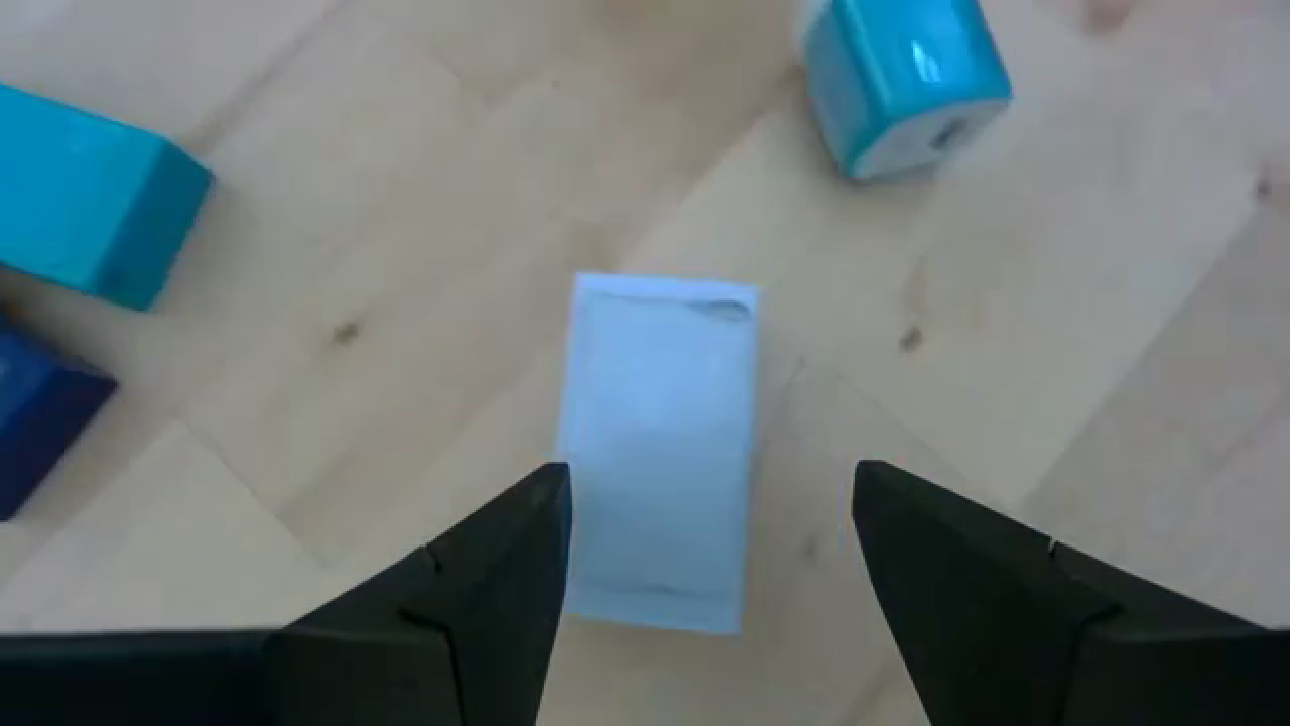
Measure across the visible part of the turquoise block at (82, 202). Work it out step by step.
Real size ≈ 3.6 cm
Opposite edges: (56, 284), (110, 119)
Size in pixels = sqrt((110 - 56)^2 + (284 - 119)^2) = 174 px
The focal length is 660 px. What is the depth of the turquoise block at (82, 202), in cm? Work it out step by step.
Distance = focal length * real size / size in pixels = 660 * 3.6 / 174 = 13.7 cm
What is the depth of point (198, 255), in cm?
15.6
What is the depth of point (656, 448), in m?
0.126
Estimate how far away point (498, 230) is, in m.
0.157
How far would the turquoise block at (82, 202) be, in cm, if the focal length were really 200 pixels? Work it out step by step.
Distance = focal length * real size / size in pixels = 200 * 3.6 / 174 = 4.1 cm
